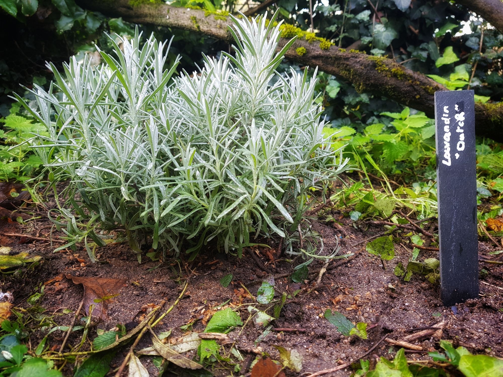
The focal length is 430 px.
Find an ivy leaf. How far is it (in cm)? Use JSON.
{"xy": [223, 321], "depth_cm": 37.8}
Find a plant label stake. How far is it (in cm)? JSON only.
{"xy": [456, 194], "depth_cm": 41.8}
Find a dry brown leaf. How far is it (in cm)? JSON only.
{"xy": [98, 292], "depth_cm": 40.3}
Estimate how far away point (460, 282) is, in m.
0.408
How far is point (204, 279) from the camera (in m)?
0.436
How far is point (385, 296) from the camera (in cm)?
43.2
